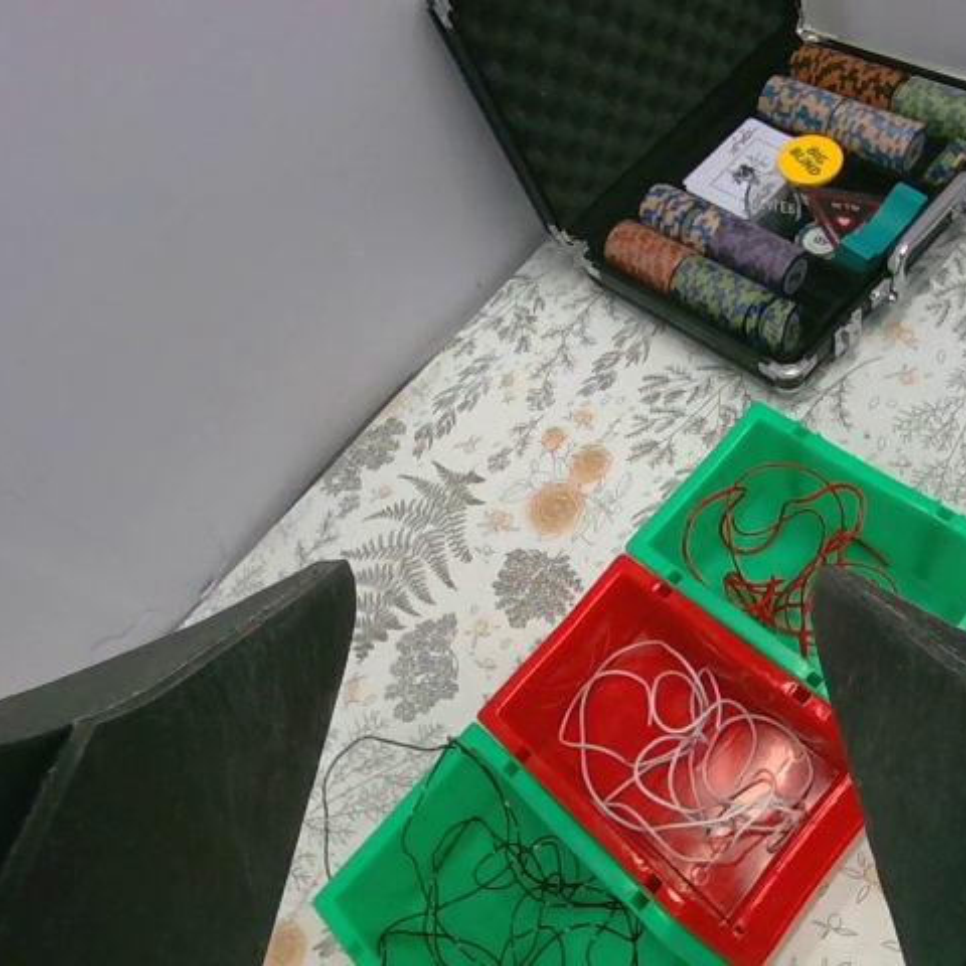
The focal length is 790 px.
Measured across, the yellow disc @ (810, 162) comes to 49mm.
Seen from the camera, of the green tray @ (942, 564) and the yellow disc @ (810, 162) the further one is the yellow disc.
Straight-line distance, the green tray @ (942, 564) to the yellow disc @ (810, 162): 343mm.
